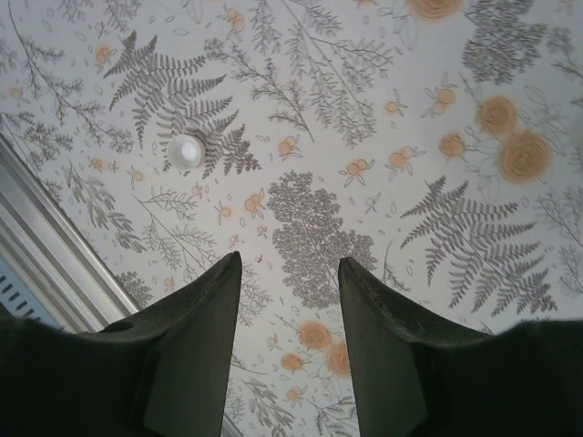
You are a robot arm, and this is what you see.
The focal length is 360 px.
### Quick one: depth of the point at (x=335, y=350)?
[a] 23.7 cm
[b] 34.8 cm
b

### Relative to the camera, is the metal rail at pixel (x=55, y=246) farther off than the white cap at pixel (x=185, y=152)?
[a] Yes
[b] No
a

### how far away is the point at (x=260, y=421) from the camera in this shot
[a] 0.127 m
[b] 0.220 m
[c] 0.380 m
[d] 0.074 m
c

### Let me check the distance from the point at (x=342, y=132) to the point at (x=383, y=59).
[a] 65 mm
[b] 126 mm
a

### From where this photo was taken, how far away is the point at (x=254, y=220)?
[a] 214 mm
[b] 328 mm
b

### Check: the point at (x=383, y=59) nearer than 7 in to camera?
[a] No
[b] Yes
a

